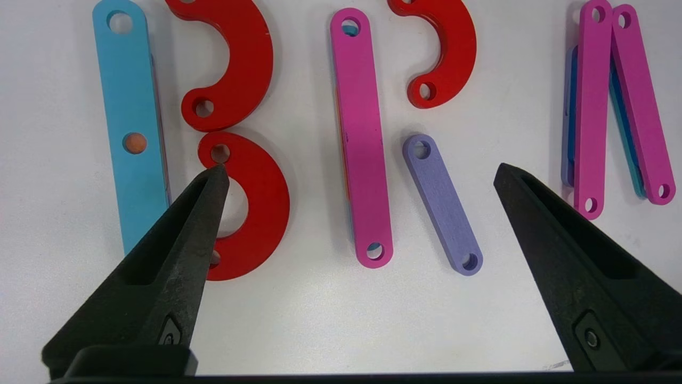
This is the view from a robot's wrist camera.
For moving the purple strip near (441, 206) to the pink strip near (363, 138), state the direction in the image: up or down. up
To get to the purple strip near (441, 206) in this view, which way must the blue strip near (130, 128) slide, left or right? right
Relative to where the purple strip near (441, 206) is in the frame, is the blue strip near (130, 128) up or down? up
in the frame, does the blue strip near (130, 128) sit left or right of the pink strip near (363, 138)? left
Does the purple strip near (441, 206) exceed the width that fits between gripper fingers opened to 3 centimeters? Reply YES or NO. NO
